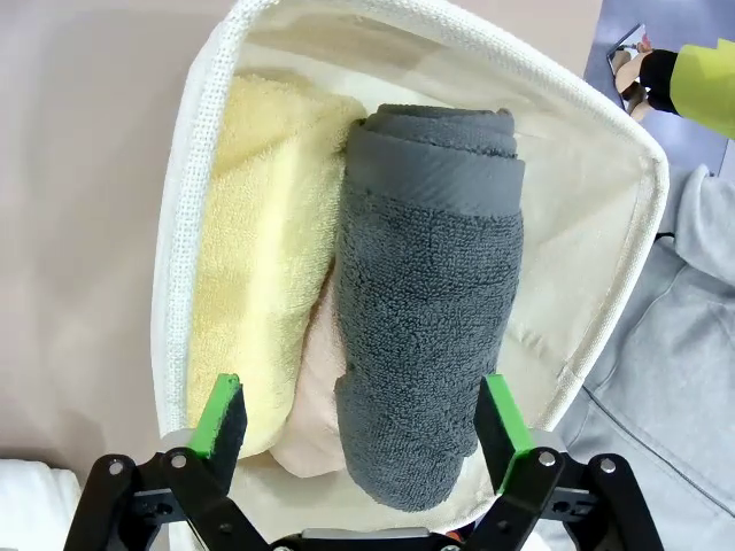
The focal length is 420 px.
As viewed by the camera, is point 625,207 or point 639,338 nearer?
point 625,207

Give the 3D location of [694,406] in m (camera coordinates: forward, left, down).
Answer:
(0.351, -0.364, 0.138)

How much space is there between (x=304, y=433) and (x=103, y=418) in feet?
0.530

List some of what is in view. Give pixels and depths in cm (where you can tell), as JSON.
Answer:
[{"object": "dark grey towel", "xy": [431, 299], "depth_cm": 16.8}, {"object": "pink towel", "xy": [316, 414], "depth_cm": 25.2}, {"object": "yellow towel", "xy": [258, 251]}]

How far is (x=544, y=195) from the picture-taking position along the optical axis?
10.07 inches

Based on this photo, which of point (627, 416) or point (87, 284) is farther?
point (627, 416)

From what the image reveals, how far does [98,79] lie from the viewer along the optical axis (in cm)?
17.3

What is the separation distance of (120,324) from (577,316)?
0.289m

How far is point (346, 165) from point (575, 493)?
0.489 ft

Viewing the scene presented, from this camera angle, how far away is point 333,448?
26.5 cm

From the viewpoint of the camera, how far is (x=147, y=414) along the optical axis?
278 millimetres

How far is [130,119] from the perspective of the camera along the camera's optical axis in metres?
0.191

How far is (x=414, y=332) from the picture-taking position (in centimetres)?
17.4

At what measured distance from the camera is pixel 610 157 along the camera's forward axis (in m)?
0.194

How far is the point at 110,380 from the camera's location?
254 millimetres

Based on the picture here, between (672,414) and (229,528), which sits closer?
(229,528)

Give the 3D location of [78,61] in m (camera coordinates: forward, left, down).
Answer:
(0.163, 0.157, -0.120)

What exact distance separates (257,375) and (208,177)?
5.13 inches
